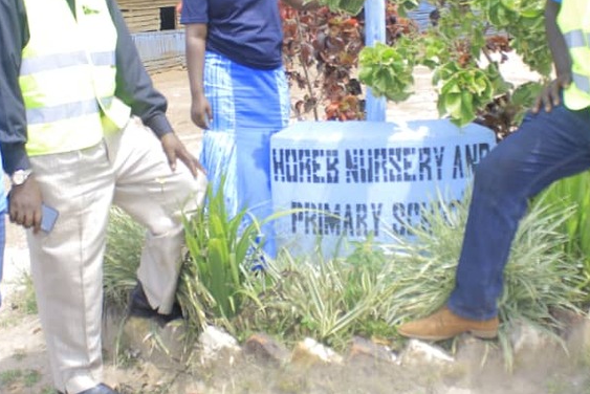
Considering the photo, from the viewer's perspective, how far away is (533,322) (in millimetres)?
3740

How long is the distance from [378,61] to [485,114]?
35.3 inches

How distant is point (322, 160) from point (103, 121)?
1.10m

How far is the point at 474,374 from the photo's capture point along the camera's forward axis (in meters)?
3.67

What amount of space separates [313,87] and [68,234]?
3.04 metres

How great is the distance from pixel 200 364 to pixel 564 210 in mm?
1642

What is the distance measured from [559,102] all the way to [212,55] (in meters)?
1.80

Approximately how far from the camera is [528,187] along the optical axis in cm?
336

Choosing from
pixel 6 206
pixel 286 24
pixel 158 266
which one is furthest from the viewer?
pixel 286 24

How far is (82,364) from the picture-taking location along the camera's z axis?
3.78m

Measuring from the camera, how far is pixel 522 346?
368cm

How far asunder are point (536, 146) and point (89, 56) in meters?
1.67

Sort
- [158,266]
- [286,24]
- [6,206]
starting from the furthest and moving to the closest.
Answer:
[286,24], [158,266], [6,206]

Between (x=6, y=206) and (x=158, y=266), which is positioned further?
(x=158, y=266)

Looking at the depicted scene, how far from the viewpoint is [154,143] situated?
3868 millimetres

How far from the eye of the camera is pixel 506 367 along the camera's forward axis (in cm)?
364

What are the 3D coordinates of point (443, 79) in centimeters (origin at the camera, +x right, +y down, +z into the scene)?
(65, -52, 410)

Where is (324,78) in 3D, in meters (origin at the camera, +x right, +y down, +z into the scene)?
(0.18, -0.74, 5.82)

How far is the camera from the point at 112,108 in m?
3.61

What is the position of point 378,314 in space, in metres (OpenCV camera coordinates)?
(0.34, 0.47, 3.81)

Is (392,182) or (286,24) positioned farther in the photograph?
(286,24)

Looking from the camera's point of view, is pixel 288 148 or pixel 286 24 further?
pixel 286 24

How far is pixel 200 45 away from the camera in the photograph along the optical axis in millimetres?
4560
